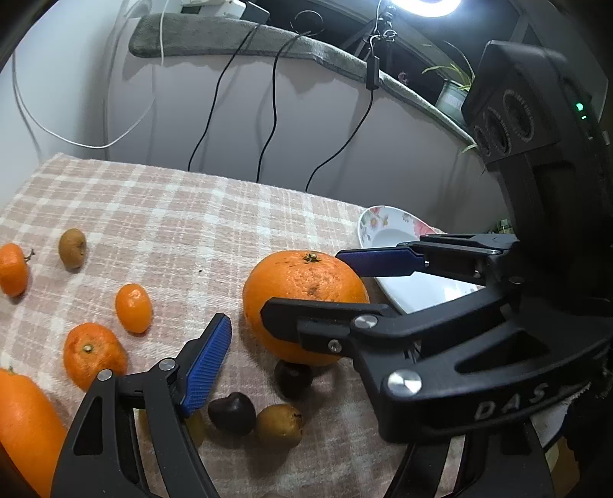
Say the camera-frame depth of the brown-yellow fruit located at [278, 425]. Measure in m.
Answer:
0.088
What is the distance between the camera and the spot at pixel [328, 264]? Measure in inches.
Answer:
4.8
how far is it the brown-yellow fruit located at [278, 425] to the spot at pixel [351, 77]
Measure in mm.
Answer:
447
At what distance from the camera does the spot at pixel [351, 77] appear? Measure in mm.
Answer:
308
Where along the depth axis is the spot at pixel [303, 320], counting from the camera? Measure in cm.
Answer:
8.3
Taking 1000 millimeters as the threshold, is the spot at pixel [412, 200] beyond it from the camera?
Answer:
No
